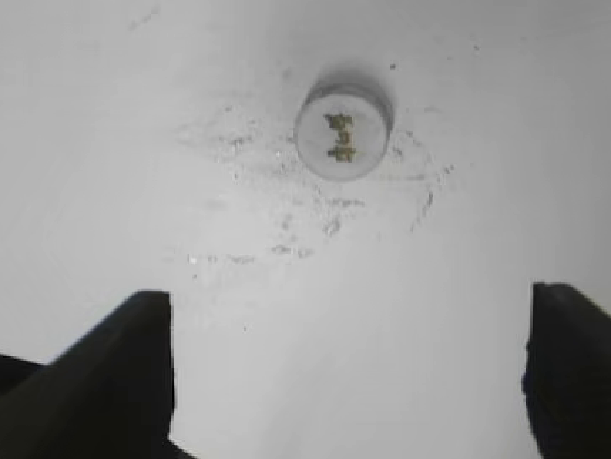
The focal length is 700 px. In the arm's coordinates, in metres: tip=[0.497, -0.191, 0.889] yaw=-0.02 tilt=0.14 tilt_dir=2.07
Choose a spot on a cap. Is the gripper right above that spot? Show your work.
Cap: at (343, 129)
Going straight down, the gripper lands at: (368, 182)
Error right in the picture ≈ -0.007 m
Error up in the picture ≈ 0.017 m
Picture right, in the arm's axes = (cos(yaw), sin(yaw)) = (cos(-0.02), sin(-0.02)) = (1.000, -0.020)
Picture up, in the arm's axes = (-sin(yaw), cos(yaw)) = (0.020, 1.000)
Move = error right * picture right + error up * picture up = -0.007 * (1.000, -0.020) + 0.017 * (0.020, 1.000) = (-0.007, 0.017) m
Goal = tip + move = (0.497, -0.191) + (-0.007, 0.017) = (0.490, -0.174) m
Distance to move = sqrt((-0.007)^2 + 0.017^2) = 0.018 m
Lined up (within 0.02 m)? 0.018 < 0.02, so yes
